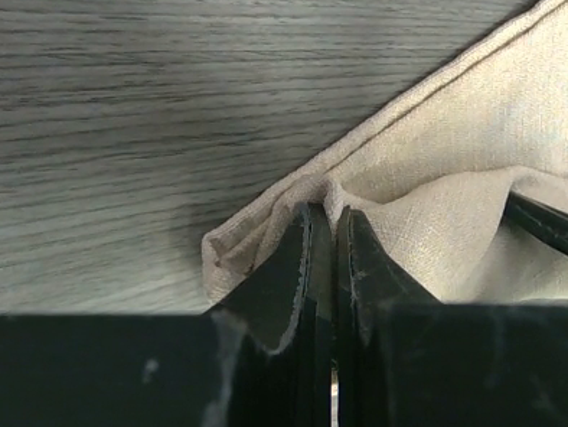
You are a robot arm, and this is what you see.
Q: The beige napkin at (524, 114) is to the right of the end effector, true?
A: Yes
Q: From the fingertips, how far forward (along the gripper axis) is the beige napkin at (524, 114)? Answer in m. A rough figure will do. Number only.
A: 0.06
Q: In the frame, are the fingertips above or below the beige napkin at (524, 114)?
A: Below
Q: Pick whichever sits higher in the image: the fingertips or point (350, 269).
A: The fingertips
